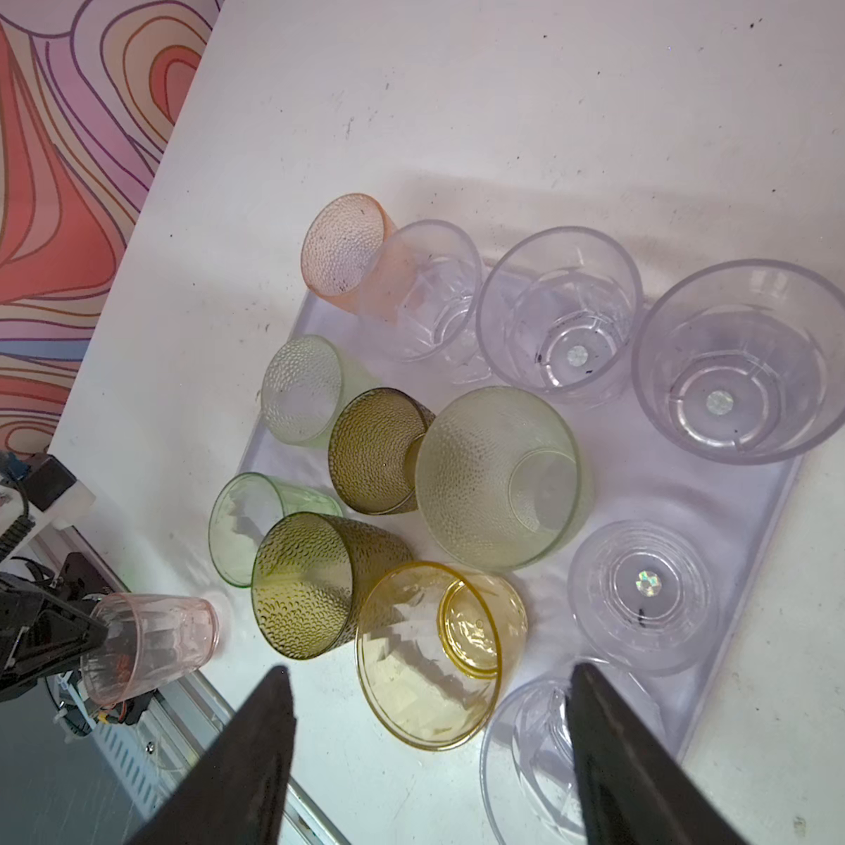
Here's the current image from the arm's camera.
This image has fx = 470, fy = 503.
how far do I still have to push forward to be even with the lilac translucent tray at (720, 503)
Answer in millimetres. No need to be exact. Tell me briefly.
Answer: 154 mm or so.
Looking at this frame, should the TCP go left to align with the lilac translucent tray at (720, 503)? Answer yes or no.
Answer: no
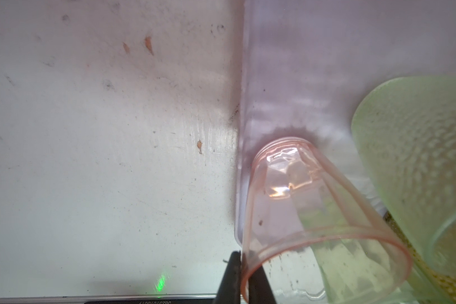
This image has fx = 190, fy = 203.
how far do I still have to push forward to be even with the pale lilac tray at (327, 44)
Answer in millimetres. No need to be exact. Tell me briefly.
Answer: 53 mm or so.
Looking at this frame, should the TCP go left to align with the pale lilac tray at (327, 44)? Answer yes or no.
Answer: no
